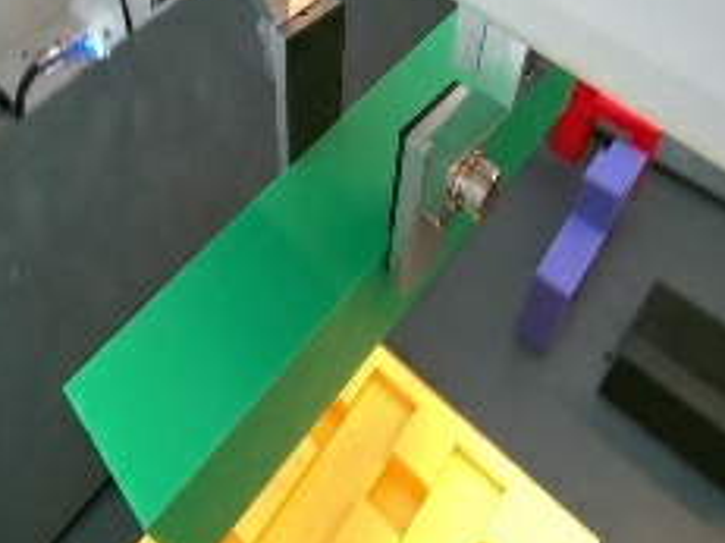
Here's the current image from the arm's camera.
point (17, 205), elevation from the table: 133 millimeters
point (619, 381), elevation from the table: 24 millimeters
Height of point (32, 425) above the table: 55 millimeters
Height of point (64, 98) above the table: 156 millimeters
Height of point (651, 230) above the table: 0 millimeters
